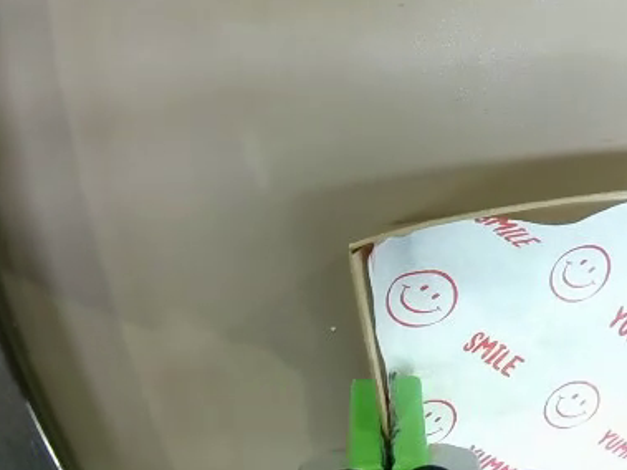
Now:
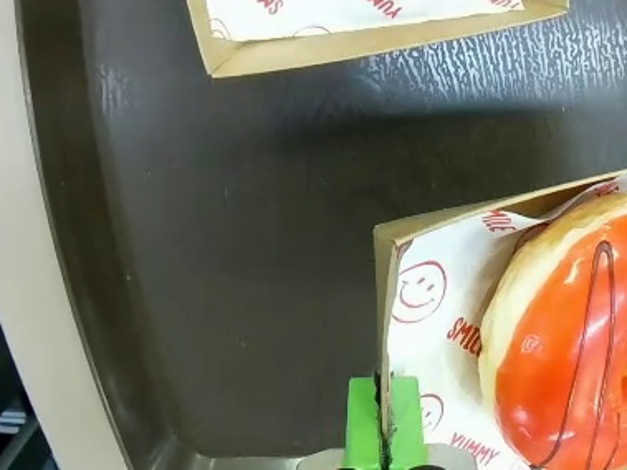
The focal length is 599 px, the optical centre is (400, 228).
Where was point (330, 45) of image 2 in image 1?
out of view
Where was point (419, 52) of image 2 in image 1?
out of view
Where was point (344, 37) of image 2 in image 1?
out of view
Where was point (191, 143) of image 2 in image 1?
out of view
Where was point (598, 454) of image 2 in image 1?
out of view
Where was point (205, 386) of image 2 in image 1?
out of view
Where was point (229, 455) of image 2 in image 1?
out of view
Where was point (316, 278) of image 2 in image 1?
out of view
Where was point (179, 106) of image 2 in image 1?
out of view
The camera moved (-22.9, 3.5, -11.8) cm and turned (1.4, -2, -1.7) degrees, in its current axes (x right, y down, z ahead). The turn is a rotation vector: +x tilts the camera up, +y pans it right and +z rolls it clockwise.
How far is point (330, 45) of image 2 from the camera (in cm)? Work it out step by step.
In image 1: out of view, so can't triangulate
Depth by eye ≈ 21.2 cm
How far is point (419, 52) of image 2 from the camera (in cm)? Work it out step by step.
In image 1: out of view, so can't triangulate
Depth by eye ≈ 23.5 cm
